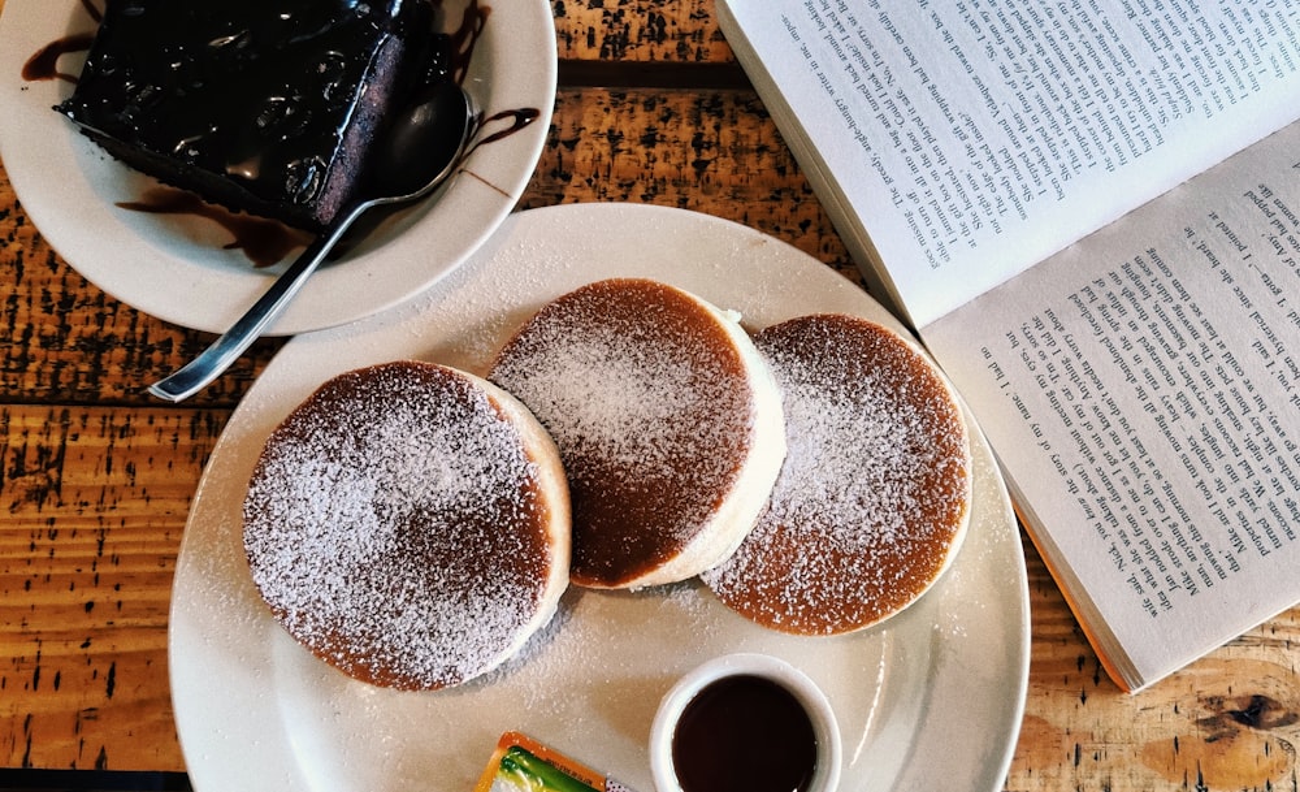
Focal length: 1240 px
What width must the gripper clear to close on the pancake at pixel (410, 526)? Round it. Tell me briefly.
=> I'd put it at 10 cm.
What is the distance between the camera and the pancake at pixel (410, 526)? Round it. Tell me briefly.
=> Looks like 37 cm.
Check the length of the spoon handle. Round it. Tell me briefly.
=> It's about 8 cm long.
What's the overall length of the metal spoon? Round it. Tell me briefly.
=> Estimated 13 cm.
